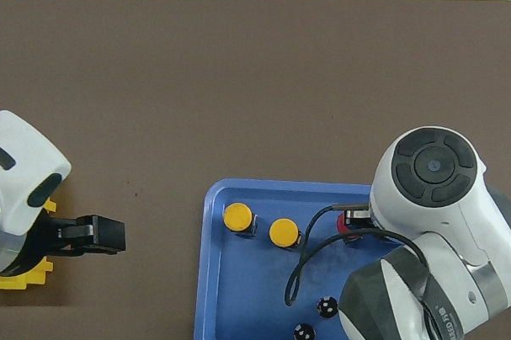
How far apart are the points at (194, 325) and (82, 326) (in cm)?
16.9
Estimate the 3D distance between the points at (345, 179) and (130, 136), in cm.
33.5
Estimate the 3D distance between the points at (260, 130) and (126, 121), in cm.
20.5
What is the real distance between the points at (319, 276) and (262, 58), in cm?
34.8
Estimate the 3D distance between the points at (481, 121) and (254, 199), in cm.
36.5
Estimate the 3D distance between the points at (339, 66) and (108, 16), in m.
0.36
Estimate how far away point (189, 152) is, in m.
0.88
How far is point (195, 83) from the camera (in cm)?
88.6
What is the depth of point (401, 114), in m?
0.88
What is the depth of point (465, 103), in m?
0.88
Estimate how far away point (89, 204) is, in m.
0.86
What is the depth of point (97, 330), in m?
0.84
